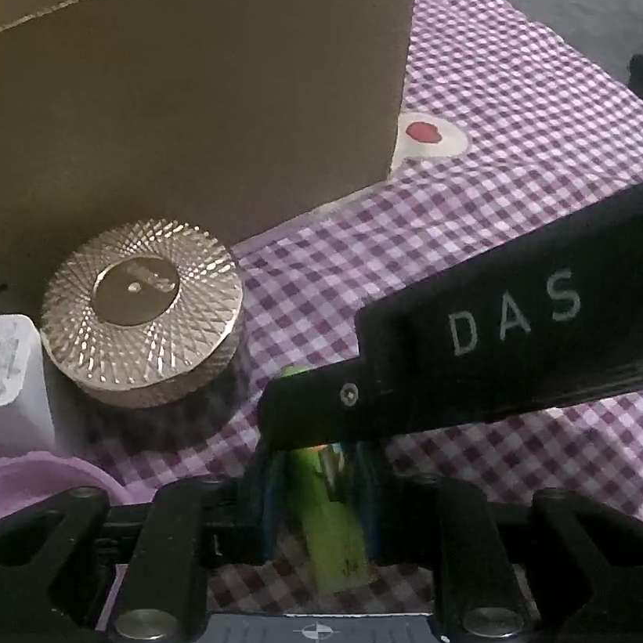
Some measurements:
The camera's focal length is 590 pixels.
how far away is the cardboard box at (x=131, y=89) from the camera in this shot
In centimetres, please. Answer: 14.3 cm.
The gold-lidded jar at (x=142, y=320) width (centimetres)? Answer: 5.5 cm.
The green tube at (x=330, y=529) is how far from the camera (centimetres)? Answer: 14.1 cm.
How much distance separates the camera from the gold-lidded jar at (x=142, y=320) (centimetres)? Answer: 14.5 cm.
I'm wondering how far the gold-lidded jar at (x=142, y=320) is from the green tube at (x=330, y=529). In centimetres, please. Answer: 7.1 cm.
